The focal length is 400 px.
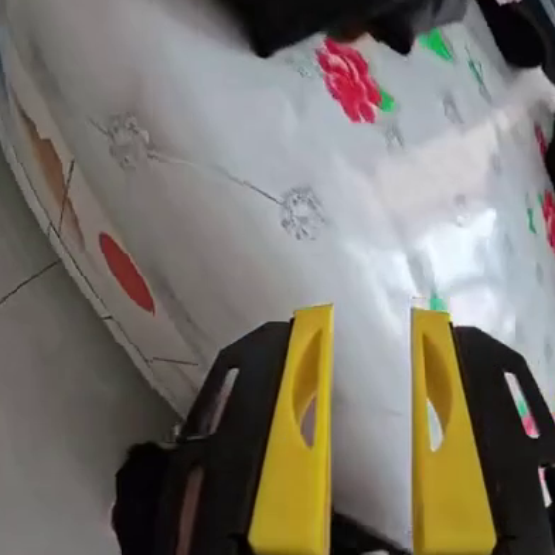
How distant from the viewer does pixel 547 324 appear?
458 mm

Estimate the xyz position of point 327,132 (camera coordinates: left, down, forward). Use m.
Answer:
(-0.030, -0.098, 0.260)

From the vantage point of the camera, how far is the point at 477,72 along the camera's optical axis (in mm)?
456

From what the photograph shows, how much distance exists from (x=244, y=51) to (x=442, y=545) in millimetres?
256

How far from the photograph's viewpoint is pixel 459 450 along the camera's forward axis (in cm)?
6.8

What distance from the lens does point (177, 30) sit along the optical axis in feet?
0.662

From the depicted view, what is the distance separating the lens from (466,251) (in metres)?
0.346

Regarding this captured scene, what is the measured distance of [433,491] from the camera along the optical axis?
0.204 ft

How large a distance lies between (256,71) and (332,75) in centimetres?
6.9

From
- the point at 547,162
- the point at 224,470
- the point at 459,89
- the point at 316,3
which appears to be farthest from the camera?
the point at 547,162

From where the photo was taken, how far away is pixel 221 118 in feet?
0.699

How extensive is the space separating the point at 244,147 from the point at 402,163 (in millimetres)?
148

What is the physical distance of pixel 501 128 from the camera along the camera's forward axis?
0.473 metres

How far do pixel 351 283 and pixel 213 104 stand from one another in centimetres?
13.4

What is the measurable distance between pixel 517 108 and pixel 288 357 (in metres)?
0.656

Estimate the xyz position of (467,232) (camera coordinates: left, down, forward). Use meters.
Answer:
(-0.182, -0.046, 0.355)

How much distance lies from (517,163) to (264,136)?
0.441 metres

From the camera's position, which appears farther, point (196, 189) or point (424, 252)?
point (424, 252)

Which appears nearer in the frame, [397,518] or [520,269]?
[397,518]

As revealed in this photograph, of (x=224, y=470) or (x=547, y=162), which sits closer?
(x=224, y=470)

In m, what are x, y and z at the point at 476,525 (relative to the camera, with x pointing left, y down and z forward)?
(-0.032, 0.043, 0.054)

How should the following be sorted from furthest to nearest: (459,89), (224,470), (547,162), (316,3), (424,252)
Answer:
(547,162), (459,89), (424,252), (316,3), (224,470)

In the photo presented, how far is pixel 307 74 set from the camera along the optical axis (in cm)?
25.9
